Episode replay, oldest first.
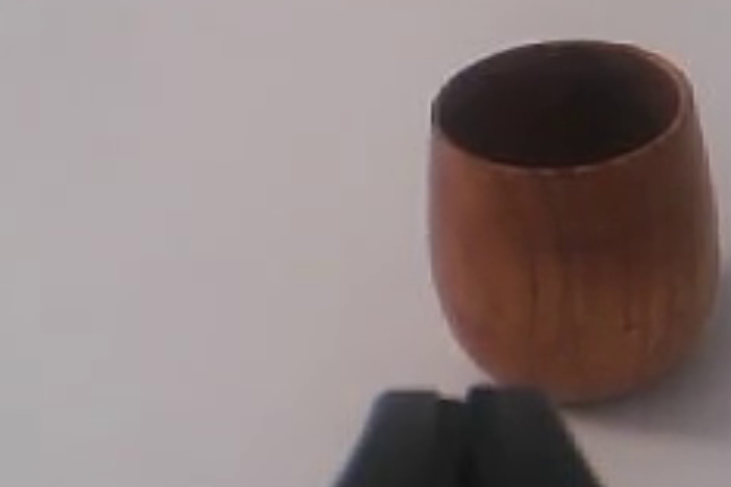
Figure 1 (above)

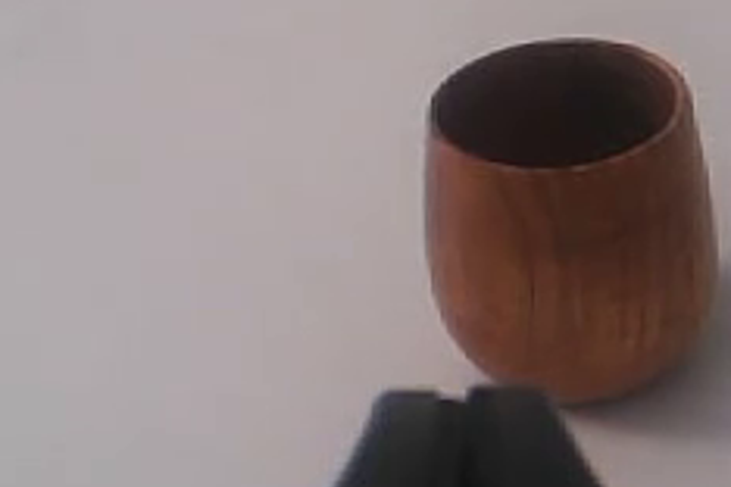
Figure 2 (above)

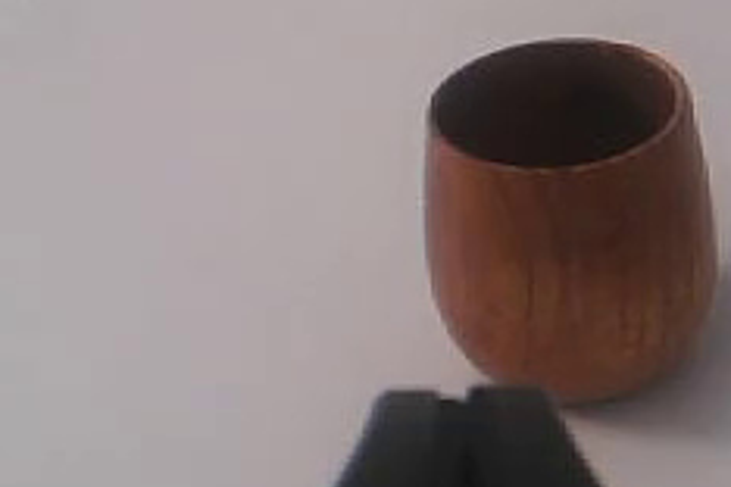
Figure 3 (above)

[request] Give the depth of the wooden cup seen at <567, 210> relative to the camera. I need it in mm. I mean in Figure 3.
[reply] Approximately 359 millimeters
